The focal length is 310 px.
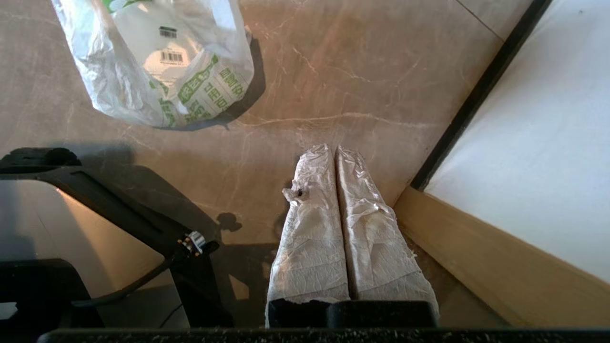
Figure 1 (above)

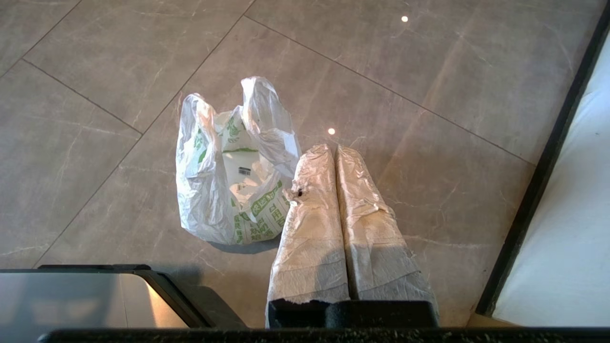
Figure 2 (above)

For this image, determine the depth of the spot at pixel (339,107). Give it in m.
Looking through the camera, the spot at pixel (339,107) is about 0.751 m away.

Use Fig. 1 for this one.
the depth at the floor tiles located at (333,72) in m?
The camera sees the floor tiles located at (333,72) at a depth of 0.601 m.

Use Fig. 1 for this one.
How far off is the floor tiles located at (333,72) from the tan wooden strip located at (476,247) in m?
Measured point to point, the tan wooden strip located at (476,247) and the floor tiles located at (333,72) are 0.395 m apart.

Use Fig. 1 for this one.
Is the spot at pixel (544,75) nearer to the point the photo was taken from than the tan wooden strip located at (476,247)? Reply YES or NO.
NO

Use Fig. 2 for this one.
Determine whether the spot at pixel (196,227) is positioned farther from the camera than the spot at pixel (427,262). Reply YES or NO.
NO

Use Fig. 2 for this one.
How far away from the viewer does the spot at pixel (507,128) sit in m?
The estimated depth of the spot at pixel (507,128) from the camera is 0.729 m.

